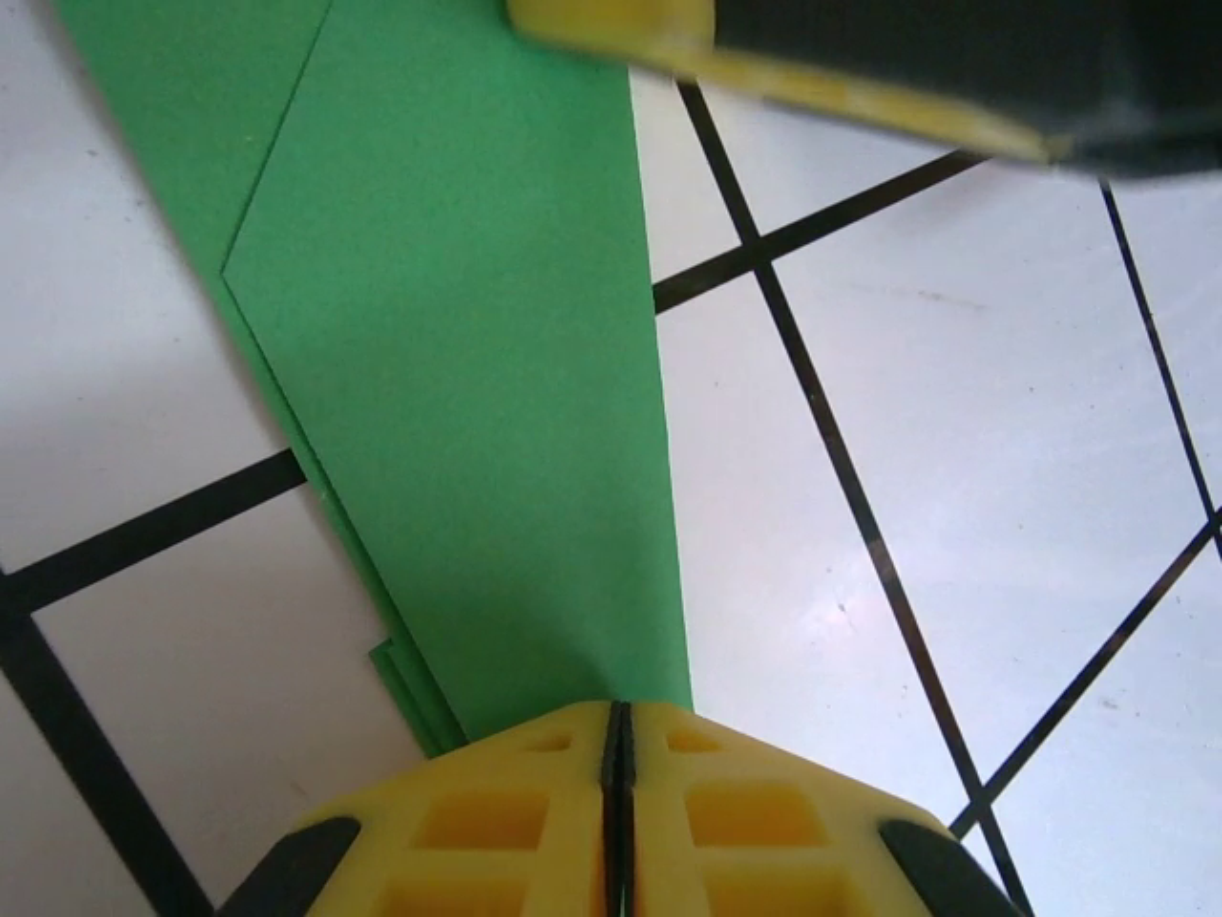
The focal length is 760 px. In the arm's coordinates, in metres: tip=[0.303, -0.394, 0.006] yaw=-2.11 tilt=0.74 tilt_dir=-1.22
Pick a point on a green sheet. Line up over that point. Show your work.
Green sheet: pixel (396, 186)
Spot straight below the gripper: (610, 733)
Gap right in the picture ≈ -0.030 m
Gap up in the picture ≈ 0.064 m
Picture right, in the arm's axes = (cos(yaw), sin(yaw)) = (cos(-2.11), sin(-2.11)) = (-0.513, -0.858)
Picture up, in the arm's axes = (-sin(yaw), cos(yaw)) = (0.858, -0.513)
Move = gap right · picture right + gap up · picture up = -0.030 · (-0.513, -0.858) + 0.064 · (0.858, -0.513) = (0.070, -0.007) m
Target = tip + move = (0.303, -0.394) + (0.070, -0.007) = (0.373, -0.401) m
Length of the move = √(0.070² + (-0.007)²) = 0.070 m
Already lined up (within 0.02 m)? 0.070 ≥ 0.02, so no
